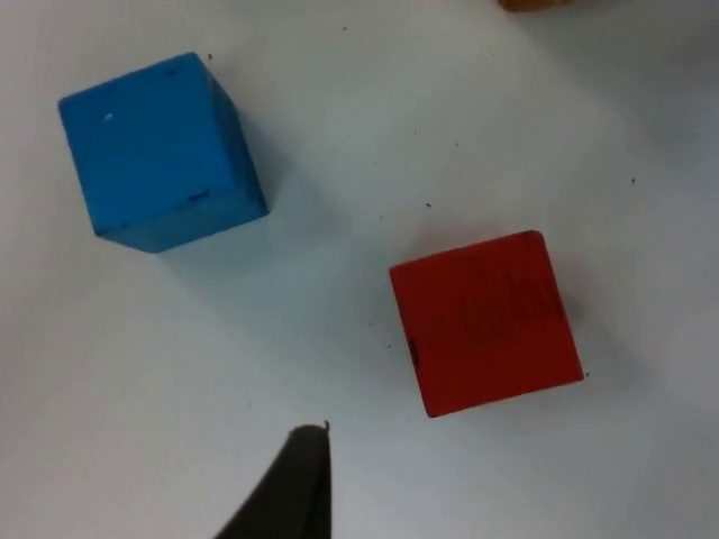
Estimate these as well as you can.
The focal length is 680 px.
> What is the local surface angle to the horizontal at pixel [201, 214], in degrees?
90°
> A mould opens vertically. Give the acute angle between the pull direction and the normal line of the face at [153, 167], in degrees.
1°
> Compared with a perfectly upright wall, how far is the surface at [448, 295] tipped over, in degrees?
88°
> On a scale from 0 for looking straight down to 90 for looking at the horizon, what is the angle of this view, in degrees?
8°
